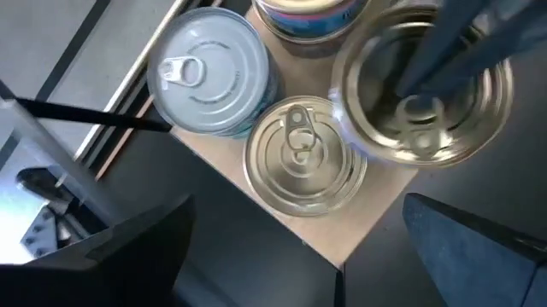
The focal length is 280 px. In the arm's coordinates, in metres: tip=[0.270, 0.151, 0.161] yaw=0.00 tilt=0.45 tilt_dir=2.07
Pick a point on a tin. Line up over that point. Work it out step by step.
Tin: pixel (419, 136)
Going straight down, the gripper lands at: (318, 190)
Gap right in the picture ≈ 0.050 m
Gap up in the picture ≈ 0.029 m
Picture right, in the arm's axes = (cos(yaw), sin(yaw)) = (cos(0.00), sin(0.00)) = (1.000, 0.000)
Picture up, in the arm's axes = (-sin(yaw), cos(yaw)) = (0.000, 1.000)
Move = gap right * picture right + gap up * picture up = 0.050 * (1.000, 0.000) + 0.029 * (0.000, 1.000) = (0.050, 0.029) m
Target = tip + move = (0.270, 0.151) + (0.050, 0.029) = (0.320, 0.180) m
Length of the move = sqrt(0.050^2 + 0.029^2) = 0.058 m
Lined up before moving (within 0.02 m)? 0.058 >= 0.02, so no
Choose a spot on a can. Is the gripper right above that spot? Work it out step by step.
Can: pixel (304, 167)
Going straight down, the gripper lands at: (318, 190)
Gap right in the picture ≈ -0.009 m
Gap up in the picture ≈ 0.016 m
Picture right, in the arm's axes = (cos(yaw), sin(yaw)) = (cos(0.00), sin(0.00)) = (1.000, 0.000)
Picture up, in the arm's axes = (-sin(yaw), cos(yaw)) = (0.000, 1.000)
Move = gap right * picture right + gap up * picture up = -0.009 * (1.000, 0.000) + 0.016 * (0.000, 1.000) = (-0.009, 0.016) m
Target = tip + move = (0.270, 0.151) + (-0.009, 0.016) = (0.261, 0.167) m
Length of the move = sqrt((-0.009)^2 + 0.016^2) = 0.018 m
Lined up (within 0.02 m)? 0.018 < 0.02, so yes
